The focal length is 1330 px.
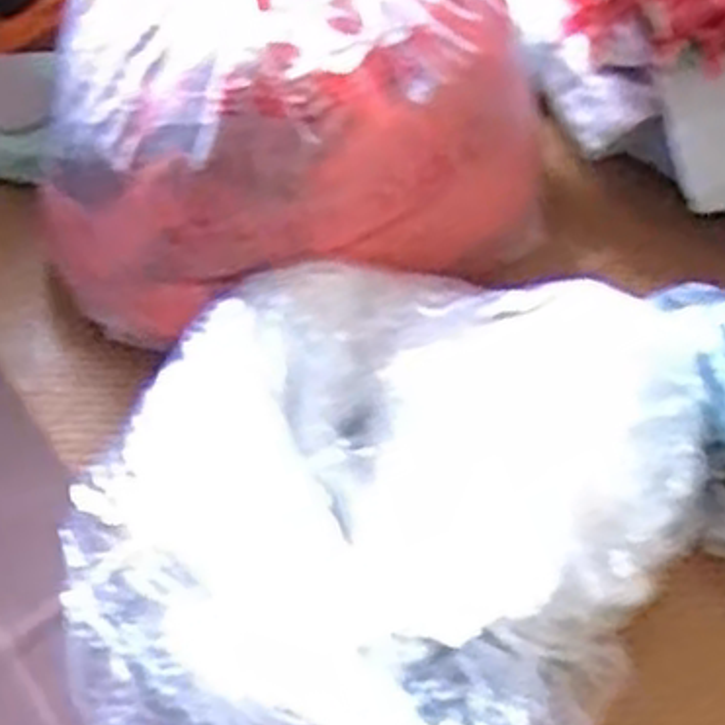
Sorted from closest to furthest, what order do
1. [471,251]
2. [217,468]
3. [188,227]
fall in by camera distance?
[217,468] < [188,227] < [471,251]

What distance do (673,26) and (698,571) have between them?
1.361 ft

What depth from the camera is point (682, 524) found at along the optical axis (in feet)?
3.040

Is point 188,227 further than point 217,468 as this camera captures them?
Yes

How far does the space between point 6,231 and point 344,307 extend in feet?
1.100

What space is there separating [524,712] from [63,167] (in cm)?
53.0

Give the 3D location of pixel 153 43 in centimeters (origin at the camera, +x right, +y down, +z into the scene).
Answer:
(-15.9, -24.1, 99.3)

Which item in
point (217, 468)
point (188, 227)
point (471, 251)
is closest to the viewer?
point (217, 468)

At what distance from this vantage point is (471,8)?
1.029 metres

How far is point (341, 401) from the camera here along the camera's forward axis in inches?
37.10

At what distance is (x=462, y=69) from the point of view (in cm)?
100.8

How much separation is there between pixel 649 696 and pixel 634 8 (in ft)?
1.670

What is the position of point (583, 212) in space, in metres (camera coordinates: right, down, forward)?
(0.193, -0.132, 1.168)

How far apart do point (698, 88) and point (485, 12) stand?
18.4 centimetres

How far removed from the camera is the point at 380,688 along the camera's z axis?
0.853 metres

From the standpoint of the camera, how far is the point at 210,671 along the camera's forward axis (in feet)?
2.864

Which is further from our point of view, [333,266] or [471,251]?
[471,251]

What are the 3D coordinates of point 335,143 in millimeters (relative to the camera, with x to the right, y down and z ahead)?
(-20, -157, 946)

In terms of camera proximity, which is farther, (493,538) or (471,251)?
(471,251)

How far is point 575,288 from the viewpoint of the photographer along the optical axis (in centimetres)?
95.2

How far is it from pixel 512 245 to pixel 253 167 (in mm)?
272

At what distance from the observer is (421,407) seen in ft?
3.086

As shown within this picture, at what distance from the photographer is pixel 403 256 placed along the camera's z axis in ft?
3.421
